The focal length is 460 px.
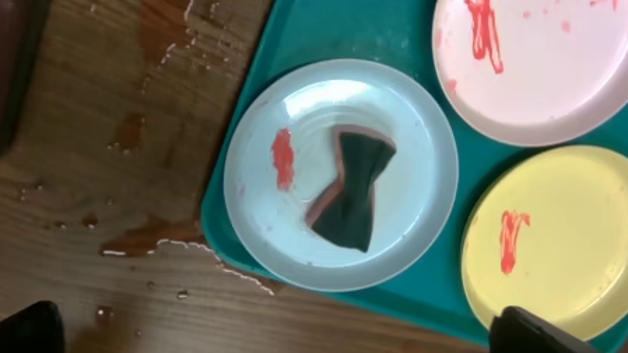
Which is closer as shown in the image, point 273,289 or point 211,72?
point 211,72

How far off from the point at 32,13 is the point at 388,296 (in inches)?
14.21

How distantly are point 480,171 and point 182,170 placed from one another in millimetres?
250

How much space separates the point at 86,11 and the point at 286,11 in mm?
147

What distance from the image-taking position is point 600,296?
0.45 m

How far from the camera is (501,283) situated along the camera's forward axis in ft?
1.40

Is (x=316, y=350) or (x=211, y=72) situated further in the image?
(x=316, y=350)

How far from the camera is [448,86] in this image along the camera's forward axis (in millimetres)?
366

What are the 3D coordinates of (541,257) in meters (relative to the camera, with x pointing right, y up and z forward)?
(0.205, -0.073, 0.428)

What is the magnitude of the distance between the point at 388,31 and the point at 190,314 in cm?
28.4

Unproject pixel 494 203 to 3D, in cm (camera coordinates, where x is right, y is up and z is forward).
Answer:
(15.5, -2.3, 40.5)

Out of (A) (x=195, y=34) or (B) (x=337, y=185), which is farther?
(B) (x=337, y=185)

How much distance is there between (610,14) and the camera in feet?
1.22

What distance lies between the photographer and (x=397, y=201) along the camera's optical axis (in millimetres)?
388

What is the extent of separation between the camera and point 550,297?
0.44 metres

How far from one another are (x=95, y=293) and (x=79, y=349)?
54mm

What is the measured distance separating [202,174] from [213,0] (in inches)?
5.24

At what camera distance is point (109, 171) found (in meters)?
0.34

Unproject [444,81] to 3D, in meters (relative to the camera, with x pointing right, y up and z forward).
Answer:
(0.101, 0.074, 0.362)

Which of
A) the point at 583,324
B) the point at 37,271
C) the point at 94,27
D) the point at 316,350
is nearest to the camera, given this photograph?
the point at 94,27

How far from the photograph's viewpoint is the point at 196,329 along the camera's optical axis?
0.39 m

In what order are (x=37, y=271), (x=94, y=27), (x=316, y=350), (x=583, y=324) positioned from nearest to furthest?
(x=94, y=27) → (x=37, y=271) → (x=316, y=350) → (x=583, y=324)

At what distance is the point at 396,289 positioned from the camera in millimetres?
412
